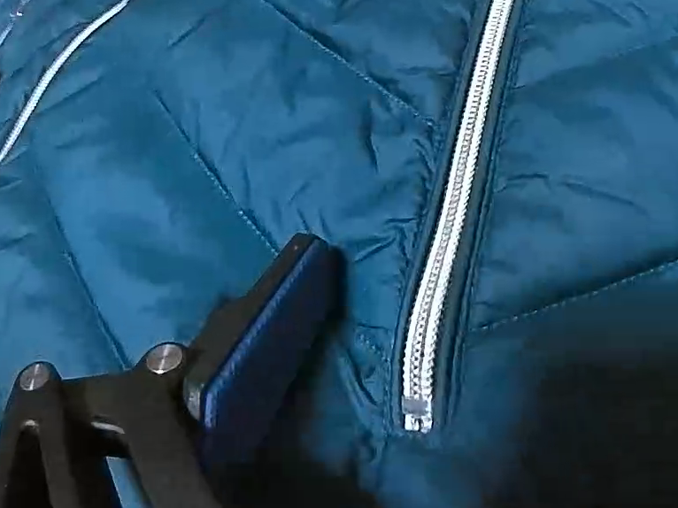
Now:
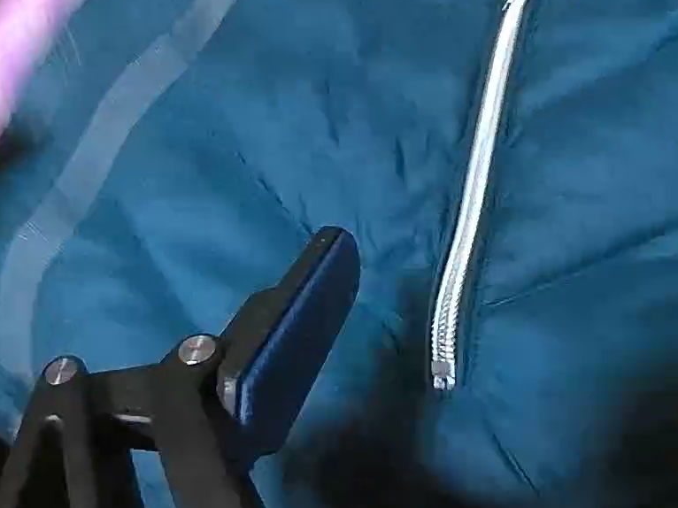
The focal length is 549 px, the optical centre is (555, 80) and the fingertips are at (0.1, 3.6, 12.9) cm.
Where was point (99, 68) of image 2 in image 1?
[56, 22]
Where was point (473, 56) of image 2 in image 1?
[461, 17]
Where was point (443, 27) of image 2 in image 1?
out of view
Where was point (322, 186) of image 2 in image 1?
[271, 161]
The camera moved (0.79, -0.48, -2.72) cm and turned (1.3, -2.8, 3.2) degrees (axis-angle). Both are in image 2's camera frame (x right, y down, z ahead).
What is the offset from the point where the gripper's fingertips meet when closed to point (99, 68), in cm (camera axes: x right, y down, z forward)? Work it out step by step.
In image 1: (56, 22)
Lens distortion: too large to triangulate
Depth by eye ≈ 20.6 cm
Right of the camera ≈ -23.0 cm
Down from the camera ≈ -0.6 cm
Offset = (right, down, depth) - fingertips = (-23.0, -0.6, 20.6) - (0.1, 3.6, 12.9) = (-23.1, -4.2, 7.7) cm
Would the fingertips close on that exact spot? no
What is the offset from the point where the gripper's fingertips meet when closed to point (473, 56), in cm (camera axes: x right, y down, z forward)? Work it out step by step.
In image 1: (461, 17)
Lens distortion: small
With the camera's turn undone = (461, 17) rotated by (-1.3, 2.8, -3.2) degrees = (486, 35)
Shift in y = 35 - 56 = -21 px
Pixels from centre = 35 - 80 = -45 px
Depth = (focal length × move down - pixels from centre × move ahead) / shift = (549 × (-0.48) - (-45) × (-2.72)) / (-21) = (-263.52 - 122.4) / (-21) = -385.92 / (-21) = 18.4 cm
Right of the camera = (x - centre x) × depth / focal length = (473 - 555) × 18.4 / 549 = -2.7 cm
Down from the camera = (y - centre y) × depth / focal length = (56 - 80) × 18.4 / 549 = -0.8 cm
Offset = (right, down, depth) - fingertips = (-2.7, -0.8, 18.4) - (0.1, 3.6, 12.9) = (-2.8, -4.4, 5.5) cm
Would the fingertips close on that exact spot? no
